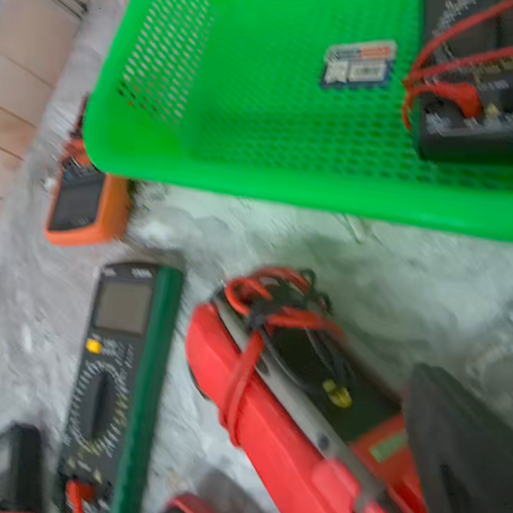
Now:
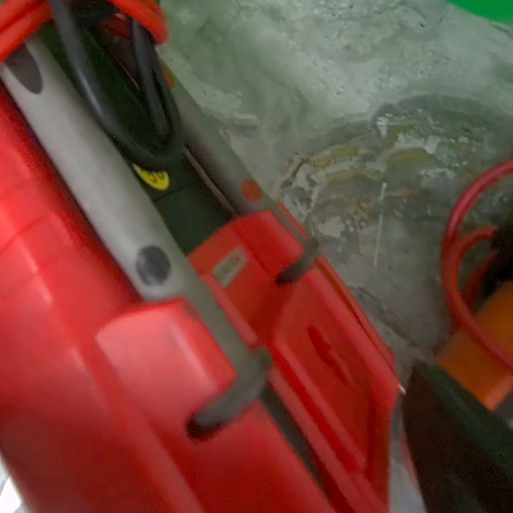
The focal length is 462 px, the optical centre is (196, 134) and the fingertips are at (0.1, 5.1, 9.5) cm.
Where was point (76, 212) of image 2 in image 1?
[294, 424]
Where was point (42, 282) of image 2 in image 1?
[291, 460]
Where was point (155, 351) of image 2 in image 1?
[331, 482]
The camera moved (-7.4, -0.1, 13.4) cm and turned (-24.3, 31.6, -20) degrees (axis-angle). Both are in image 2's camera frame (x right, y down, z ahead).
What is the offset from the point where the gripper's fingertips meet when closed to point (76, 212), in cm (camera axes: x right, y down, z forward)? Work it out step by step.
Match in image 1: (294, 424)
Lens distortion: small, but non-square pixels can throw off triangulation
Depth ~ 8.3 cm
Right of the camera = (x - centre x) * depth / focal length = (76 - 196) * 8.3 / 462 = -2.2 cm
Down from the camera = (y - centre y) * depth / focal length = (212 - 134) * 8.3 / 462 = 1.4 cm
From the fingertips = (right, down, depth) - fingertips = (-2.2, 1.4, 8.3) - (0.1, 5.1, 9.5) = (-2.3, -3.7, -1.2) cm
Would closing now pinch that exact spot? no
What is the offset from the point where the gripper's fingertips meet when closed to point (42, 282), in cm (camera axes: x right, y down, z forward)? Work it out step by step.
Match in image 1: (291, 460)
Lens distortion: small, but non-square pixels can throw off triangulation
Depth ~ 7.5 cm
Right of the camera = (x - centre x) * depth / focal length = (42 - 196) * 7.5 / 462 = -2.5 cm
Down from the camera = (y - centre y) * depth / focal length = (282 - 134) * 7.5 / 462 = 2.4 cm
From the fingertips = (right, down, depth) - fingertips = (-2.5, 2.4, 7.5) - (0.1, 5.1, 9.5) = (-2.6, -2.7, -2.0) cm
Would closing now pinch that exact spot? no
